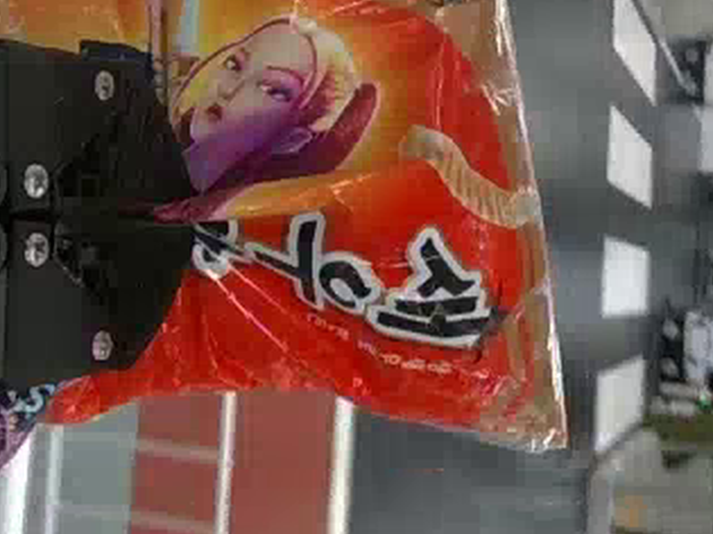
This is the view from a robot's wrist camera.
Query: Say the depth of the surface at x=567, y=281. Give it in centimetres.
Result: approx. 472.4 centimetres
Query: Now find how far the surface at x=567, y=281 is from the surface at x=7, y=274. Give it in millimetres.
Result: approx. 4732 millimetres
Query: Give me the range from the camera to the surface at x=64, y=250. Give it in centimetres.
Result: approx. 15.9 centimetres
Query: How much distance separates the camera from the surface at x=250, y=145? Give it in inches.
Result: approx. 8.6 inches
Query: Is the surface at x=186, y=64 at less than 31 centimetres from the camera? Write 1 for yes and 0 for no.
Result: 1
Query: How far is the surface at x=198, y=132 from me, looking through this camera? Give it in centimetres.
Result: approx. 21.8 centimetres
